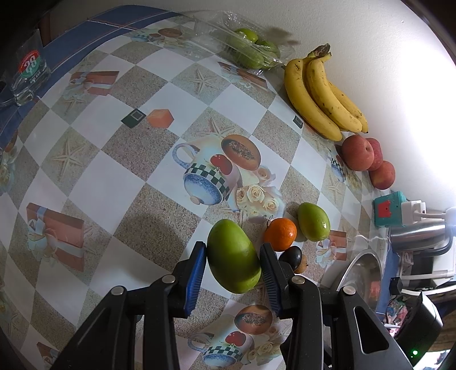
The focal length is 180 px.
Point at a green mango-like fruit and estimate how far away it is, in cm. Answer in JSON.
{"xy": [232, 259], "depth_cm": 11.0}
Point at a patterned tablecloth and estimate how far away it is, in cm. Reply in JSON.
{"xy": [120, 182], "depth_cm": 14.9}
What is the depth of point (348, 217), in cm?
27.2
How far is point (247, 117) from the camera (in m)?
0.221
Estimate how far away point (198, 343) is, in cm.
14.2
